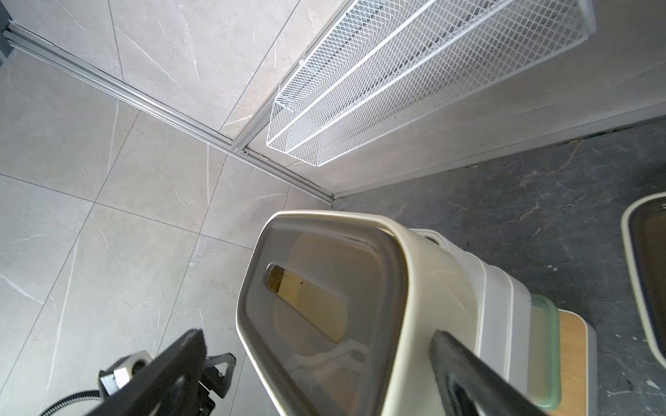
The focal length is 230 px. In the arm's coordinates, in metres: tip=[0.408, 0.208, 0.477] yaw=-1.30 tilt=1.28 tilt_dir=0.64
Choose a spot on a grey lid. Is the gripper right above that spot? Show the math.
Grey lid: at (345, 335)
Where the gripper would land: (364, 348)
Offset right in the image ≈ -0.014 m
Offset up in the image ≈ 0.007 m
Image right, in the arm's axes = (cos(yaw), sin(yaw)) = (cos(-1.30), sin(-1.30)) = (0.267, -0.964)
Image up, in the arm's axes = (-sin(yaw), cos(yaw)) = (0.964, 0.267)
Move = offset right · image right + offset up · image up = -0.014 · (0.267, -0.964) + 0.007 · (0.964, 0.267) = (0.003, 0.015) m
New position = tip + move = (0.408, 0.208) + (0.003, 0.015) = (0.411, 0.223) m
Length of the move = √(0.003² + 0.015²) = 0.015 m
Lined up (within 0.02 m)? 0.015 < 0.02, so yes
